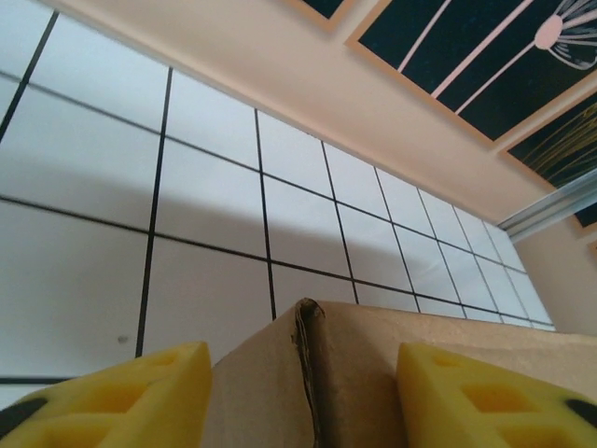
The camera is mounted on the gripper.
**Work out how far the enclosure at (359, 373) is from the camera's viewpoint. In cm, please.**
8.7 centimeters

**Tell me how far into the scene pixel (285, 184) sits, measured from the camera. In cm, please.**
38.6 centimeters

**For the log: distance between the enclosure at (359, 373) and pixel (128, 59) in cm?**
35.7 centimeters

